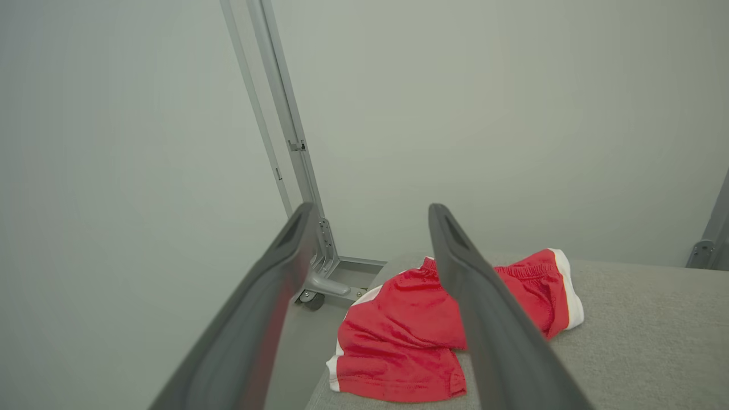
Along the camera's viewing axis, the garment at [398, 336] is 32.2 cm out.
The range from the camera to point [589, 94] is 53.4 cm.
The garment at [398, 336] lies at a distance from the caster wheel at [315, 300] of about 60.8 cm.
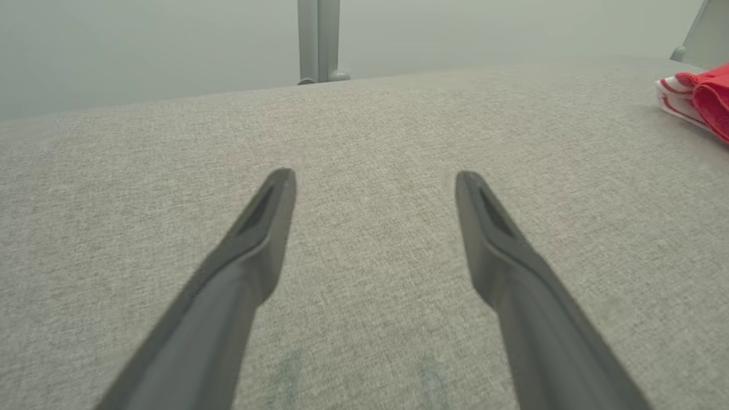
Along the camera's viewing axis, point [346, 3] is 60.8 cm out.
The range from the camera to point [299, 389] is 13.7 cm.
Point [299, 389] lies at a distance from point [56, 390] of about 7.8 cm.
